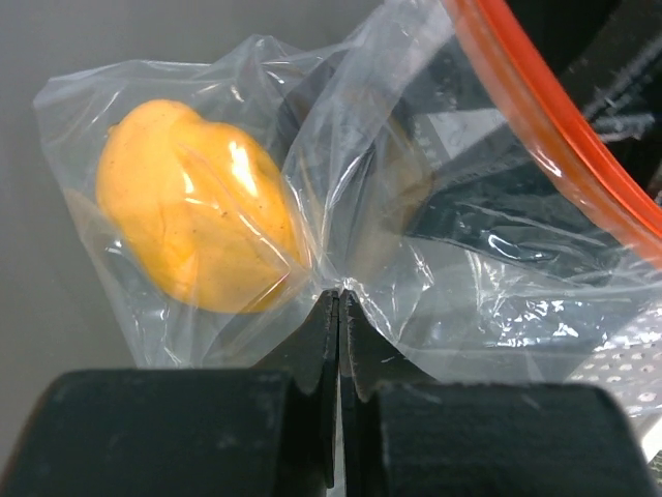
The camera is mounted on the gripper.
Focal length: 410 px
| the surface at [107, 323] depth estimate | 173 millimeters |
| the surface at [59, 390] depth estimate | 34 millimeters |
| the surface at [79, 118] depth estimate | 176 millimeters |
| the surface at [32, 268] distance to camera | 166 millimeters |
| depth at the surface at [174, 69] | 192 millimeters |
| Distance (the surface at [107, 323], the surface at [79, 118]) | 91 millimeters |
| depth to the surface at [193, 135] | 145 millimeters |
